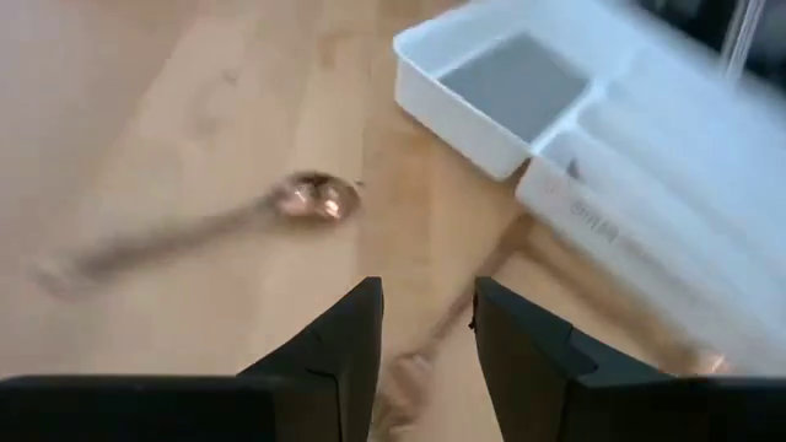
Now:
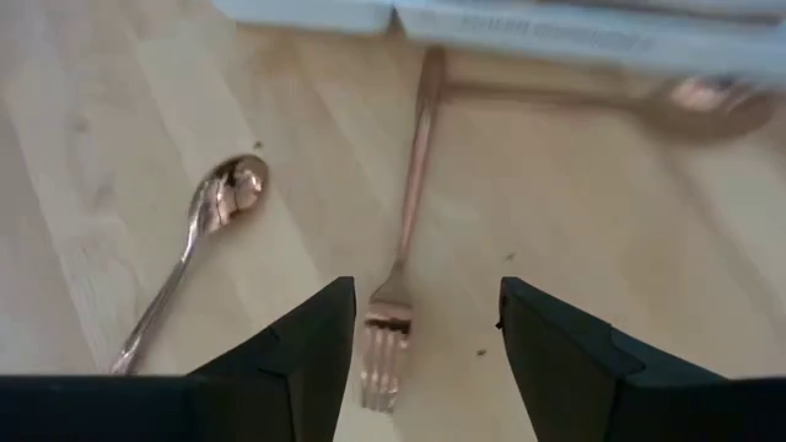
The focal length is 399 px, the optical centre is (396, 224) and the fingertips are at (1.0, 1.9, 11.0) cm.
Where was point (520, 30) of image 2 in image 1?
[608, 237]
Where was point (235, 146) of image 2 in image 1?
[341, 171]
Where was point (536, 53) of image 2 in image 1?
[604, 262]
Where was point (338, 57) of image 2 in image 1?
[456, 174]
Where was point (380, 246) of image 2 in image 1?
[419, 320]
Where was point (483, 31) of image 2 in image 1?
[578, 223]
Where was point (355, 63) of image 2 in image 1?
[466, 186]
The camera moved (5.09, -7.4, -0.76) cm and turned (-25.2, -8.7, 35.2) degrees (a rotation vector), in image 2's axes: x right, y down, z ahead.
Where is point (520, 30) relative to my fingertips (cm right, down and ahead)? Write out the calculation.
In image 1: (608, 237)
Lens distortion: small
Without the rotation = (608, 237) rotated by (25.2, 8.7, -35.2) degrees = (634, -138)
Parallax in y = -138 - 30 = -168 px
Pixels from centre = -138 - 224 = -362 px
Depth = (focal length · move down - pixels from centre · move ahead) / parallax = (399 · (-7.4) - (-362) · (-0.76)) / (-168) = (-2952.6 - 275.12) / (-168) = -3227.72 / (-168) = 19.2 cm
Right of the camera ≈ 6.0 cm
Down from the camera ≈ -9.5 cm
From the fingertips = (right, down, depth) - fingertips = (6.0, -9.5, 19.2) - (1.0, 1.9, 11.0) = (5.0, -11.4, 8.2) cm
Between the fingers? no
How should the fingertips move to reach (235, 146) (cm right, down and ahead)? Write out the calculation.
In image 1: (341, 171)
Lens distortion: small
Without the rotation = (341, 171) rotated by (25.2, 8.7, -35.2) degrees = (315, 14)
Parallax in y = 14 - 146 = -132 px
Pixels from centre = 14 - 224 = -210 px
Depth = (focal length · move down - pixels from centre · move ahead) / parallax = (399 · (-7.4) - (-210) · (-0.76)) / (-132) = (-2952.6 - 159.6) / (-132) = -3112.2 / (-132) = 23.6 cm
Right of the camera = (x - centre x) · depth / focal length = (235 - 396) · 23.6 / 399 = -9.5 cm
Down from the camera = (y - centre y) · depth / focal length = (146 - 224) · 23.6 / 399 = -4.6 cm
From the fingertips = (right, down, depth) - fingertips = (-9.5, -4.6, 23.6) - (1.0, 1.9, 11.0) = (-10.5, -6.5, 12.6) cm
Between the fingers? no
